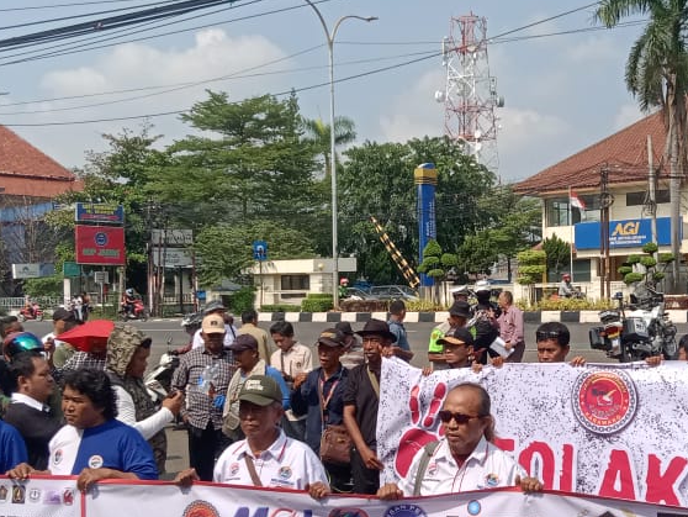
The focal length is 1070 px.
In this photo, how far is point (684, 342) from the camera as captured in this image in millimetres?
7582

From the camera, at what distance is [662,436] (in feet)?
20.2

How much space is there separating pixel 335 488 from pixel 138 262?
52824 millimetres

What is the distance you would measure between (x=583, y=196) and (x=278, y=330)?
151 ft

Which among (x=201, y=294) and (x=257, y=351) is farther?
(x=201, y=294)

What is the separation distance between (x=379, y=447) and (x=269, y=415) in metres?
2.50

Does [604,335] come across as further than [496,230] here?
No

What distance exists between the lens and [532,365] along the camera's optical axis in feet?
21.5

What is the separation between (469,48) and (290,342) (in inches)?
2684

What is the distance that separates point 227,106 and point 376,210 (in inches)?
384

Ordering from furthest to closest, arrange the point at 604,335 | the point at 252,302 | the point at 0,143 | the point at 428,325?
1. the point at 0,143
2. the point at 252,302
3. the point at 428,325
4. the point at 604,335

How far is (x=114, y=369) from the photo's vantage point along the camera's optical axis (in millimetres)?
6699

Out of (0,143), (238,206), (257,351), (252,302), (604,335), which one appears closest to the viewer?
(257,351)

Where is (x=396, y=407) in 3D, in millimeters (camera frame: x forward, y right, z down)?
(6960, 340, 972)

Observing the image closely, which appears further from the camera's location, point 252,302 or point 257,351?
point 252,302

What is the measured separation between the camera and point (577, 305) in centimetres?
3522

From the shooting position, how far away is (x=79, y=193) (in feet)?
203

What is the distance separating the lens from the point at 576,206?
177ft

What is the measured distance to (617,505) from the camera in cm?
373

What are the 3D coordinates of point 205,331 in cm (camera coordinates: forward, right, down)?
(786, -99, 53)

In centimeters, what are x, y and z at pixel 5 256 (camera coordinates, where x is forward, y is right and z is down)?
(6165, -1862, -7)

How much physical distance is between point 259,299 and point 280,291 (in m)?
1.43

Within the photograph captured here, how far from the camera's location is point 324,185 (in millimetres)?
58566
